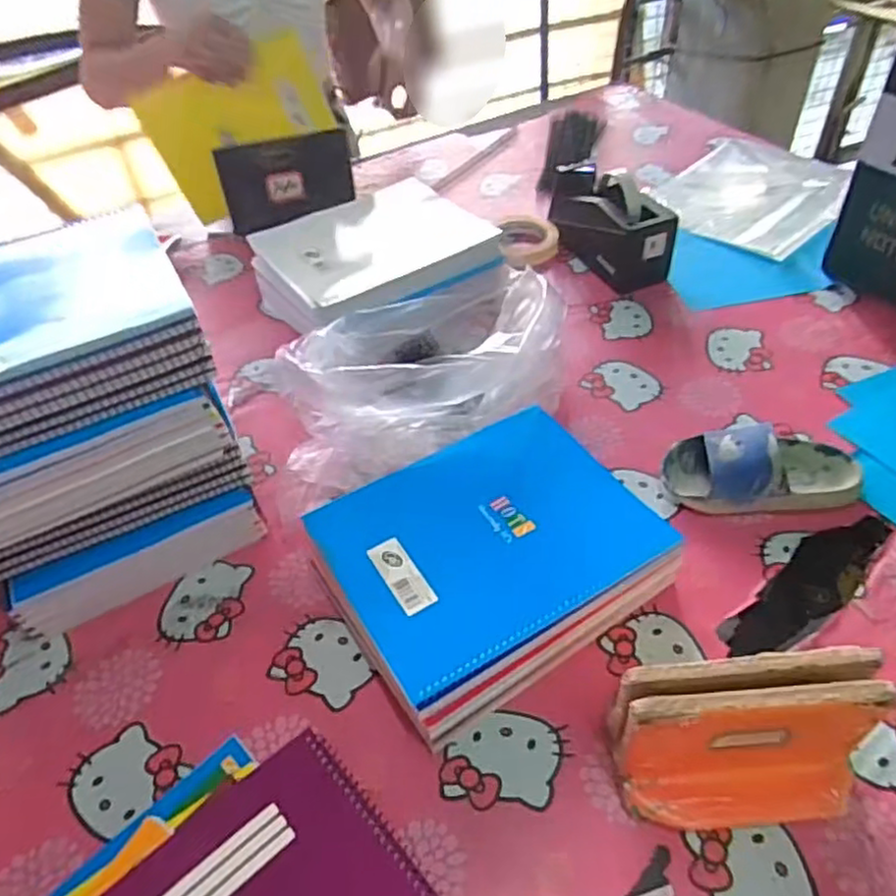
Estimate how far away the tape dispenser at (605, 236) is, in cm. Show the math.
Opposite edges: (554, 174), (669, 273)
Actual size ≈ 20.3 cm
Apparent size = √((669 - 554)² + (273 - 174)²) = 152 px
Focal length ≈ 690 px
Depth = focal length · actual size / apparent size = 690 · 20.3 / 152 = 92.2 cm
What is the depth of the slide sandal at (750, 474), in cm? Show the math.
Opposite edges: (662, 472), (860, 467)
Actual size ≈ 18.4 cm
Apparent size = √((860 - 662)² + (472 - 467)²) = 198 px
Depth = focal length · actual size / apparent size = 690 · 18.4 / 198 = 64.1 cm
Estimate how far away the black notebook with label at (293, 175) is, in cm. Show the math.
Opposite edges: (223, 195), (351, 159)
Actual size ≈ 20.5 cm
Apparent size = √((351 - 223)² + (195 - 159)²) = 133 px
Depth = focal length · actual size / apparent size = 690 · 20.5 / 133 = 106.4 cm
